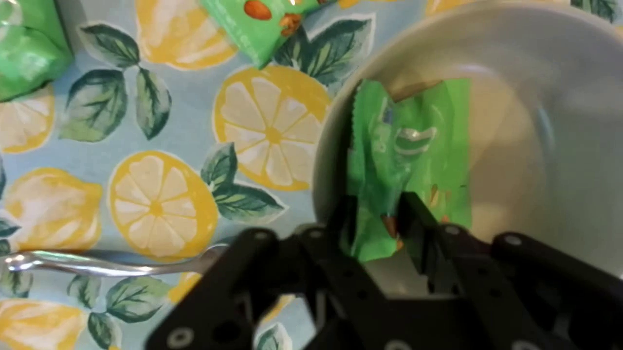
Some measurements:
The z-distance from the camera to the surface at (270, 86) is 8.3 in.
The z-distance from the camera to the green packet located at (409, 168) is 6.3 in.
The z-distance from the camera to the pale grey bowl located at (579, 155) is 6.5 in.
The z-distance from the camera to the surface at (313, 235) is 4.9 in.
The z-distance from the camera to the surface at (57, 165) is 9.4 in.
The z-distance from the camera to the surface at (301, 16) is 7.2 in.
